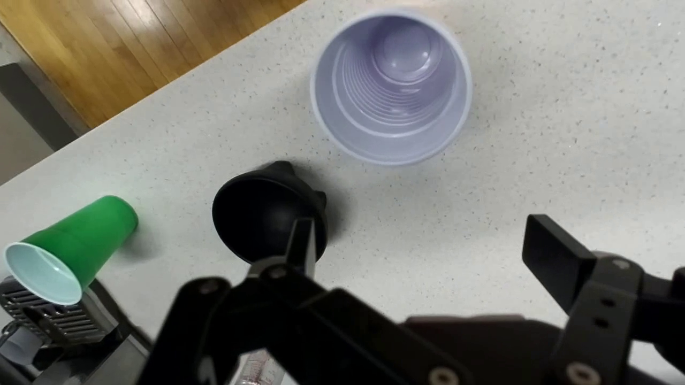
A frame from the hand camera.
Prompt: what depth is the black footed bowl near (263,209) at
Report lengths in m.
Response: 0.444 m.

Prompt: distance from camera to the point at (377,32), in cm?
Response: 30.9 cm.

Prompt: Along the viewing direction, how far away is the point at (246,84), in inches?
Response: 15.1 in.

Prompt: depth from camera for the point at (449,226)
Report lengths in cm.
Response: 42.1 cm.

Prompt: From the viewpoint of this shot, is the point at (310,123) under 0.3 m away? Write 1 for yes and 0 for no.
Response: 0

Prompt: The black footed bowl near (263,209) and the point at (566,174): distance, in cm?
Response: 31.2 cm.

